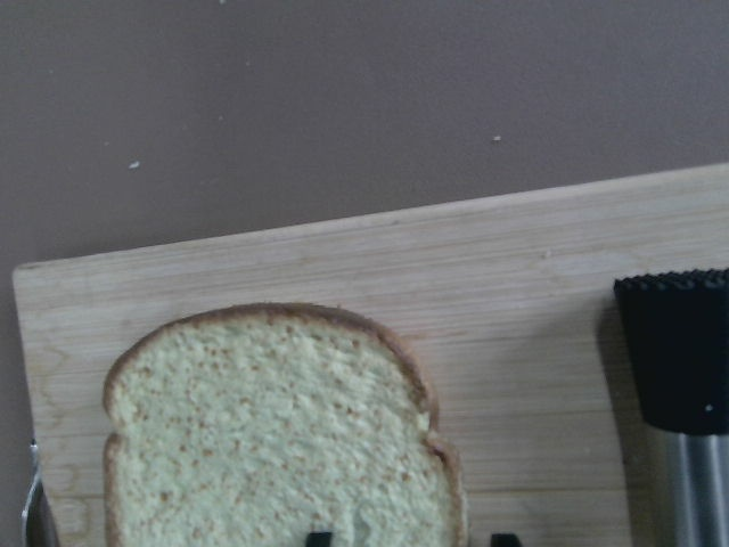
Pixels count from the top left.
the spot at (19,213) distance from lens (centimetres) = 21.2
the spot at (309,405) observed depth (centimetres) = 15.3
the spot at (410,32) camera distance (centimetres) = 17.6
